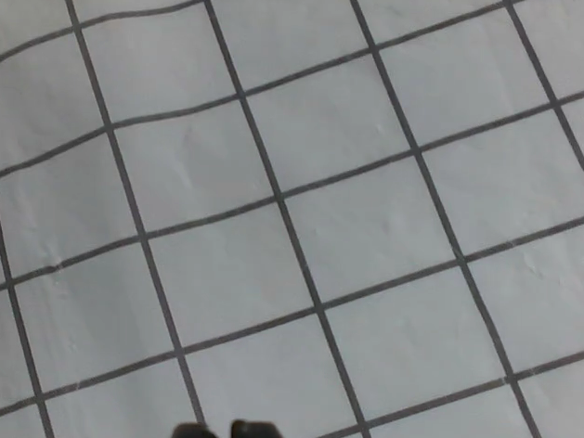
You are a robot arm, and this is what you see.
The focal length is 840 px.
[INFO] the spot at (564,195) range from camera: 0.28 m
[INFO] dist the spot at (350,32) to the spot at (60,63): 0.10 m
[INFO] distance camera to the spot at (350,32): 0.30 m
